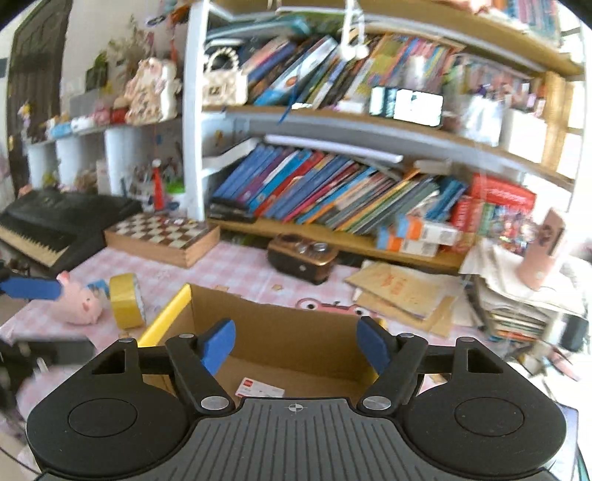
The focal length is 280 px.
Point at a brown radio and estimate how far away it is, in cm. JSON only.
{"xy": [301, 259], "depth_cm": 53.4}
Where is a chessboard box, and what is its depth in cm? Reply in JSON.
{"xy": [163, 232], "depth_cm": 59.6}
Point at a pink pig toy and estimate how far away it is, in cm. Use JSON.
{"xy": [80, 301], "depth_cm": 34.8}
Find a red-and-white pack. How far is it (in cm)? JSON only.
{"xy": [259, 388], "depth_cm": 30.9}
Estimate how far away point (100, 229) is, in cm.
59.7
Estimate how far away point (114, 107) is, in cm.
63.0
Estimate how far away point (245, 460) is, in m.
0.037
